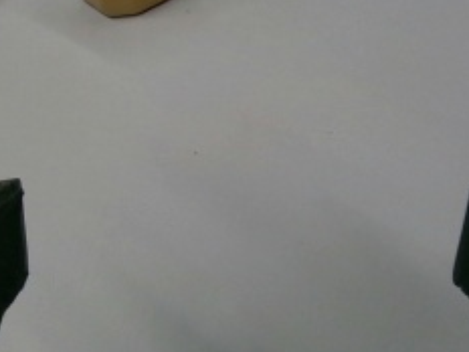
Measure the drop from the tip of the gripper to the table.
The drop is 6.6 centimeters.
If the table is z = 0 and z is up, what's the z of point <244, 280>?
Its height is 0.0 centimeters.
